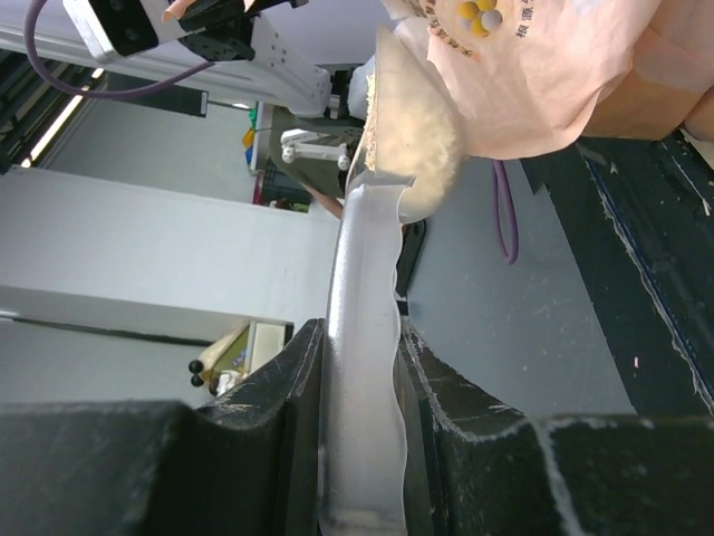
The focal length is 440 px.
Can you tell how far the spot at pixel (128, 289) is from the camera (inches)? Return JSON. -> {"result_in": 91}
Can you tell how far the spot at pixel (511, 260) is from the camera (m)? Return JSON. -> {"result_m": 0.44}
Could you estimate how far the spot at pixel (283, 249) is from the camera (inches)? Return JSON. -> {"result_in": 109}
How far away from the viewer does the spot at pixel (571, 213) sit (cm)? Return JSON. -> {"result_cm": 36}
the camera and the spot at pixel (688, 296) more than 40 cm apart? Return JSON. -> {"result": false}
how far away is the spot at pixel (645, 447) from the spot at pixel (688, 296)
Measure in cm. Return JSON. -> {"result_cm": 27}
